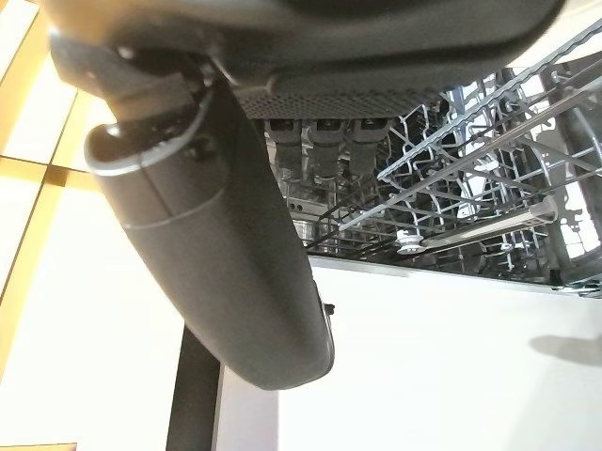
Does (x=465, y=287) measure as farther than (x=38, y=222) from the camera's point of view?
No

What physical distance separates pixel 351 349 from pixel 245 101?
0.208 metres

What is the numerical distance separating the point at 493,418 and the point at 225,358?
1.030 ft

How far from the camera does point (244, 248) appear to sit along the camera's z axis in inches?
2.26

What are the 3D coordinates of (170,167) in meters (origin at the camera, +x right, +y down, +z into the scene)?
(-0.021, -0.011, 0.047)

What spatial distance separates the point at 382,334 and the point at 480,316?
0.477 feet

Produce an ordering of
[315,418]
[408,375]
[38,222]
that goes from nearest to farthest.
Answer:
[315,418] < [408,375] < [38,222]

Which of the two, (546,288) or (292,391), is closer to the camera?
(292,391)

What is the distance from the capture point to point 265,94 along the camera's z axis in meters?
0.067

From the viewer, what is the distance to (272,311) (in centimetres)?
6.7

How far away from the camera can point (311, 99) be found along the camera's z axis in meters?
0.072

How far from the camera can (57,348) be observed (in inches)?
25.97

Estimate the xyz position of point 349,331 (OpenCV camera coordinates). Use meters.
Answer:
(0.041, 0.078, 0.235)

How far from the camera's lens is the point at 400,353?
25.0cm

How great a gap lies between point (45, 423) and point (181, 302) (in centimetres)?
83.5

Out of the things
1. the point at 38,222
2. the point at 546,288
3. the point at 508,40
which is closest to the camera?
the point at 508,40

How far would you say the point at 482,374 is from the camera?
0.286 metres

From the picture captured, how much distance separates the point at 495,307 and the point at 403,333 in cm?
15.4

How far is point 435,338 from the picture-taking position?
0.903ft

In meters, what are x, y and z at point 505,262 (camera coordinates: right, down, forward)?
(0.324, 0.042, 0.453)

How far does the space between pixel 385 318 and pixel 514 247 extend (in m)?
0.336

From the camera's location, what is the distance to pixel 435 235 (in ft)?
1.141

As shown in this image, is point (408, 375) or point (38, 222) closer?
point (408, 375)
